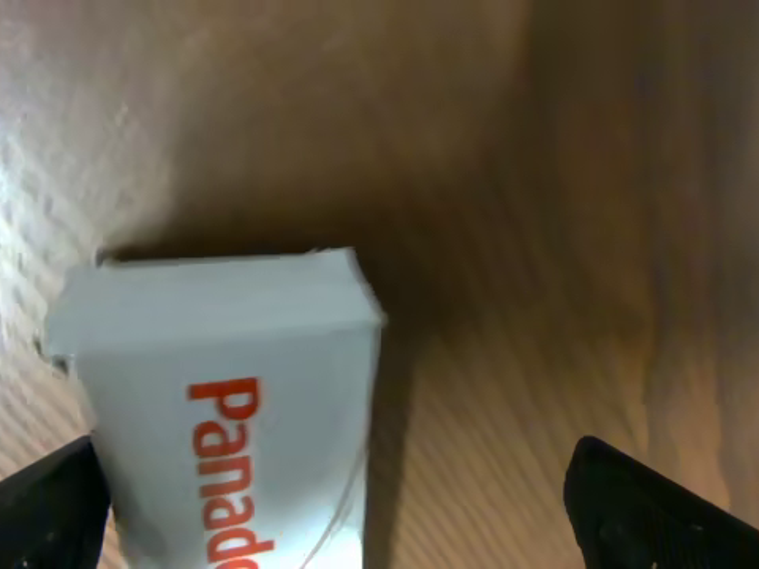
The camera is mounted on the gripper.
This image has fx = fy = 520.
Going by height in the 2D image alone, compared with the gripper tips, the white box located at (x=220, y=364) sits higher.
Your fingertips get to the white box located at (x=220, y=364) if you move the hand 1.6 cm to the left, 2.8 cm up and 0.8 cm back.
